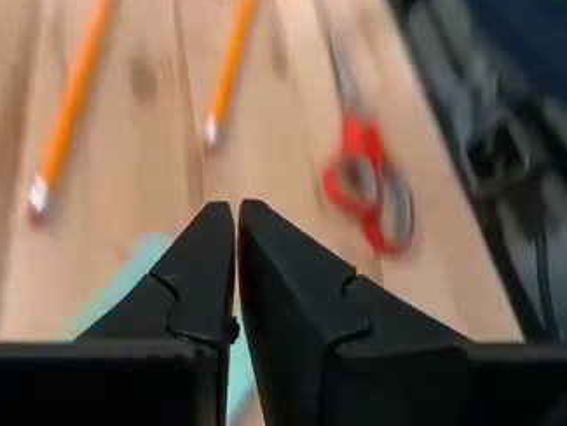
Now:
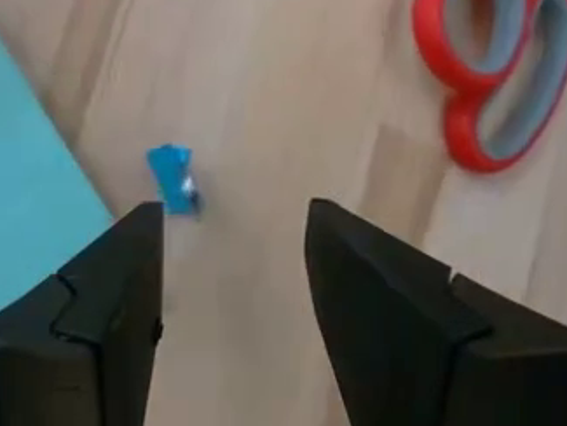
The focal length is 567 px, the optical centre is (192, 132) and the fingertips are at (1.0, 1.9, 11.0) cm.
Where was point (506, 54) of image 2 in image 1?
[374, 193]
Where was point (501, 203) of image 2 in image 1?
[416, 271]
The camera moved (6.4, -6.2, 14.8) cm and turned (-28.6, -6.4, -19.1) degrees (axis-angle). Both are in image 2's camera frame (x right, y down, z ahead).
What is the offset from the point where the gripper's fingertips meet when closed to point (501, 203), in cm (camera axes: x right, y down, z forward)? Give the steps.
Same point in image 1: (416, 271)
Lens distortion: small
Corrected for the turn = (416, 271) rotated by (28.6, 6.4, 19.1) degrees = (473, 66)
Disparity in y = 66 - 203 = -137 px
Pixels from centre = 66 - 132 = -66 px
Depth = (focal length · move down - pixels from centre · move ahead) / disparity = (567 · (-6.2) - (-66) · 14.8) / (-137) = (-3515.4 - (-976.8)) / (-137) = -2538.6 / (-137) = 18.5 cm
Right of the camera = (x - centre x) · depth / focal length = (501 - 192) · 18.5 / 567 = 10.1 cm
Down from the camera = (y - centre y) · depth / focal length = (203 - 132) · 18.5 / 567 = 2.3 cm
Offset = (right, down, depth) - fingertips = (10.1, 2.3, 18.5) - (1.0, 1.9, 11.0) = (9.1, 0.4, 7.5) cm
Would the fingertips close on that exact spot? no
